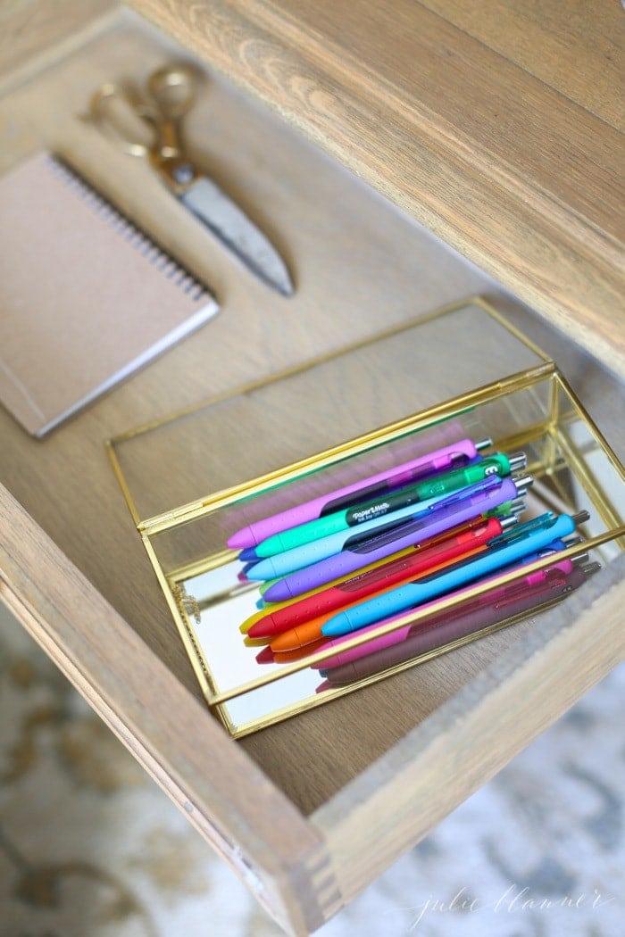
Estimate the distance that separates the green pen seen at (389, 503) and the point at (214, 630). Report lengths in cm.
Approximately 10.1 cm
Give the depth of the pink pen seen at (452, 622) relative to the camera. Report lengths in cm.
Approximately 67.9 cm
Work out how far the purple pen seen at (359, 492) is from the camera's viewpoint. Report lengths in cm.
Approximately 71.1 cm
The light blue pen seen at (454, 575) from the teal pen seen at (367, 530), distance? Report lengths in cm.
Approximately 4.7 cm
